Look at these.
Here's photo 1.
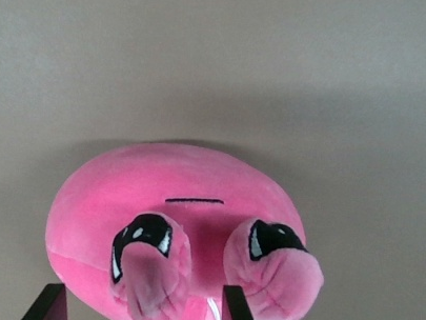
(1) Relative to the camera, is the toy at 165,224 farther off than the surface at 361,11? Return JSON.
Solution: {"answer": false}
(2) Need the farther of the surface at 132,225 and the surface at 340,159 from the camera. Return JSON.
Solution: {"answer": "surface at 340,159"}
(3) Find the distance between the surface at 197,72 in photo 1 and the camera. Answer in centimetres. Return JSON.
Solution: {"answer_cm": 34.8}
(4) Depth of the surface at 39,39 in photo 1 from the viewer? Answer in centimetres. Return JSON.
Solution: {"answer_cm": 31.9}
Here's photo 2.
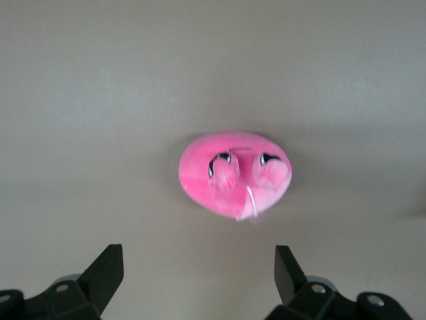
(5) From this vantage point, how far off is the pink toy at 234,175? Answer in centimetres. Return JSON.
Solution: {"answer_cm": 34.3}
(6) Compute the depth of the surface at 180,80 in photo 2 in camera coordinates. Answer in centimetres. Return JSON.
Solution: {"answer_cm": 48.3}
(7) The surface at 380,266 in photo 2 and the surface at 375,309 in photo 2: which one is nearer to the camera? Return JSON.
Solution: {"answer": "surface at 375,309 in photo 2"}
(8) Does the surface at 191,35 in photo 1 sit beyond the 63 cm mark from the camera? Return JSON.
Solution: {"answer": false}
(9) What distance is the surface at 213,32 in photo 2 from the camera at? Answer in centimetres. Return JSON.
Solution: {"answer_cm": 46.8}
